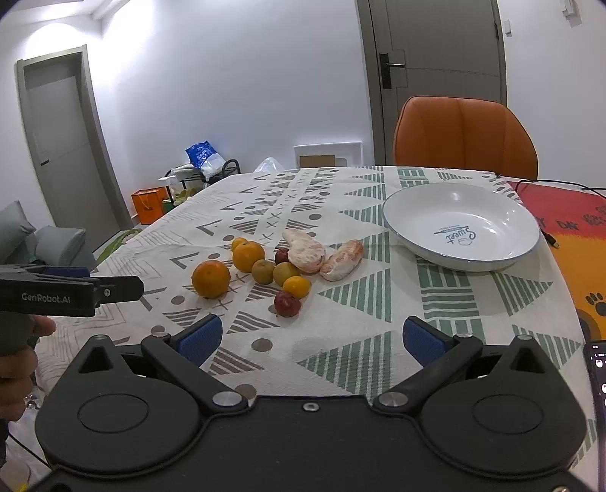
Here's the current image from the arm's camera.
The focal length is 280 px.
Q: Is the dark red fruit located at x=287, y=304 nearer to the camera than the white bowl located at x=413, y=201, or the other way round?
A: The dark red fruit
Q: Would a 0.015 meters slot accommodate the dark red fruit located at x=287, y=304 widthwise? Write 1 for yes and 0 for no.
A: 0
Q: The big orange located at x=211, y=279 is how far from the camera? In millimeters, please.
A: 286 millimeters
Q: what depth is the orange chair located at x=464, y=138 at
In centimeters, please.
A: 73.4 centimeters
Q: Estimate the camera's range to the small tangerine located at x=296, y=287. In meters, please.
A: 0.273 meters
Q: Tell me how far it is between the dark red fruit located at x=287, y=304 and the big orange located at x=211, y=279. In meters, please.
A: 0.091 meters
